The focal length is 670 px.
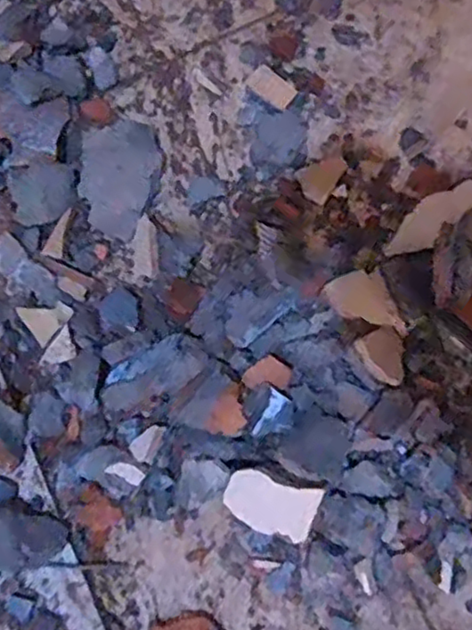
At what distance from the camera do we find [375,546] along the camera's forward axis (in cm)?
50.3

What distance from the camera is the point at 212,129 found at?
577 millimetres

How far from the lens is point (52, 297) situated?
54.9 centimetres

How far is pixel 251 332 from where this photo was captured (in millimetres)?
542

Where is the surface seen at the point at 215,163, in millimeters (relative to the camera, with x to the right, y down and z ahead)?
(-18, -133, 575)

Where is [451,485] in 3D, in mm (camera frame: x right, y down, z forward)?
(167, 131, 526)

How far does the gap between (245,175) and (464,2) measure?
252 mm

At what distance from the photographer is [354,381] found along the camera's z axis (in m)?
0.538

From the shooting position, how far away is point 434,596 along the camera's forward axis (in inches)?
20.65

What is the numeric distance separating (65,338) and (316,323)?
8.18 inches

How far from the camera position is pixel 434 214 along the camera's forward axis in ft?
1.813

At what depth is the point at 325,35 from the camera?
0.577 meters

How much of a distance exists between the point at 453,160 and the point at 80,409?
376mm

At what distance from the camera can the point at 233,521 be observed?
0.540 meters

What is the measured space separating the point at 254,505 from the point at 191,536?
6.4 centimetres

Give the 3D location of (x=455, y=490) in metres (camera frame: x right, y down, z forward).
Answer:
(0.171, 0.135, 0.526)

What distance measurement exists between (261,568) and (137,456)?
131 millimetres

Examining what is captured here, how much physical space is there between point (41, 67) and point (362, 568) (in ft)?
1.587
